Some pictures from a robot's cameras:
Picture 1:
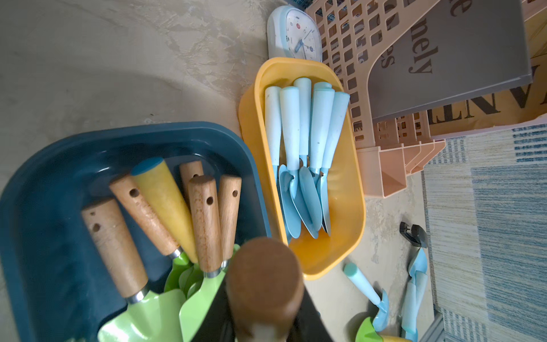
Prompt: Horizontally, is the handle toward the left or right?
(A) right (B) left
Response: B

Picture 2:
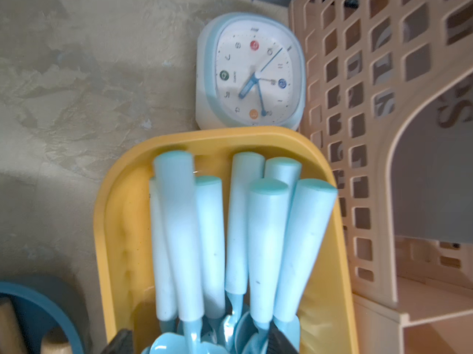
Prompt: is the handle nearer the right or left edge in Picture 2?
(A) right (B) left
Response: A

